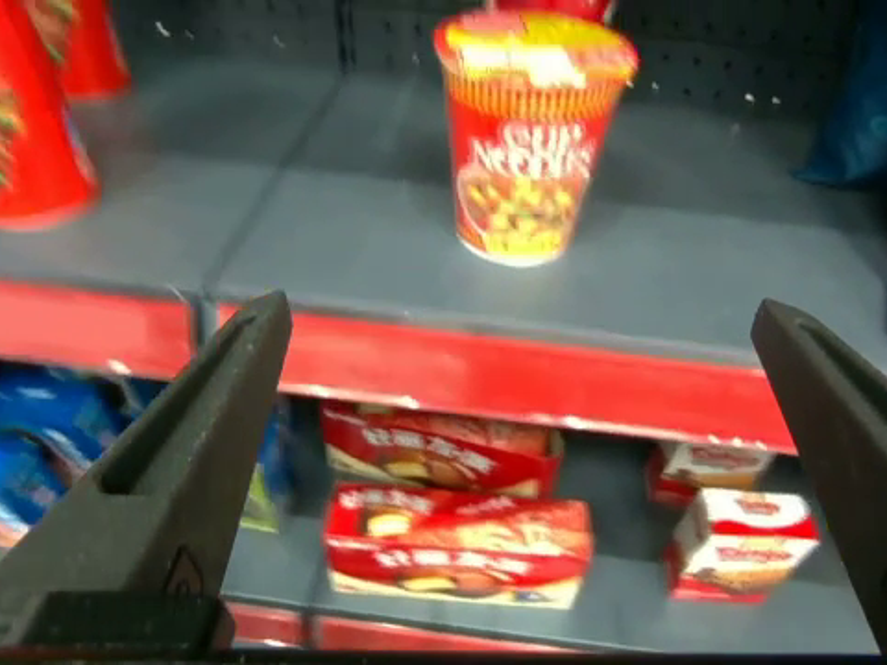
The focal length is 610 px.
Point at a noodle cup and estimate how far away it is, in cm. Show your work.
Pixel: (522, 139)
Endpoints: (451, 141), (611, 121)
Size in the image = sqrt((611 - 451)^2 + (141 - 121)^2) = 161 px
Actual size ≈ 7.5 cm
Distance from the camera = focal length * actual size / size in the image = 610 * 7.5 / 161 = 28.4 cm
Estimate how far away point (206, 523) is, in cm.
8.3
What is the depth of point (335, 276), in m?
0.31
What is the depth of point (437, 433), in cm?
60.1
